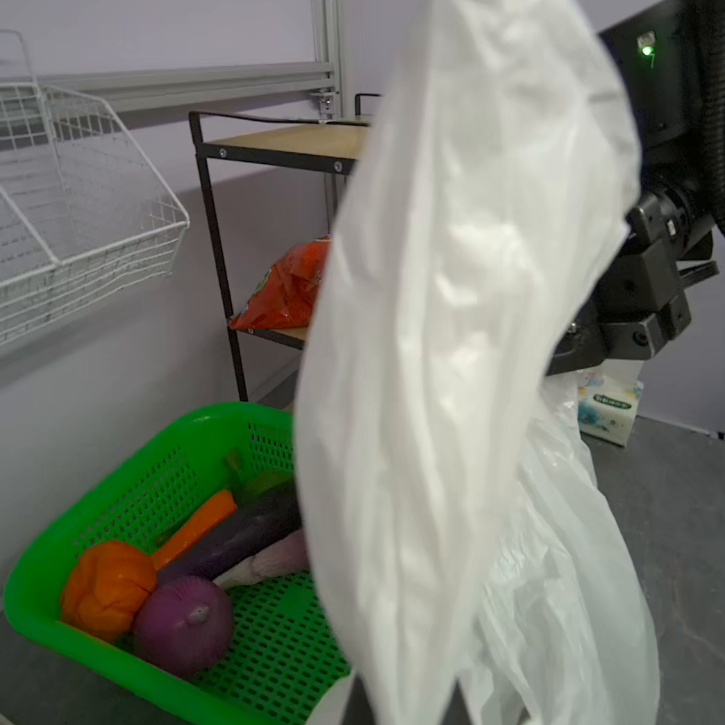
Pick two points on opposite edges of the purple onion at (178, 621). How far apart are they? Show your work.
True span ≈ 7.5 cm
Edge pixels: (143, 603), (229, 648)
Apparent span = √((229 - 143)² + (648 - 603)²) = 97 px
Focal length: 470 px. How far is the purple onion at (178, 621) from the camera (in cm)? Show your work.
Depth = focal length · true span / apparent span = 470 · 7.5 / 97 = 36.3 cm
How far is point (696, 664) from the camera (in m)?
0.402
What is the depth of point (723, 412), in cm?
70.5
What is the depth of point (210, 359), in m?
0.661
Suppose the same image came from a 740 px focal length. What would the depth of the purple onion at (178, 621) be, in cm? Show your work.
Depth = focal length · true span / apparent span = 740 · 7.5 / 97 = 57.2 cm
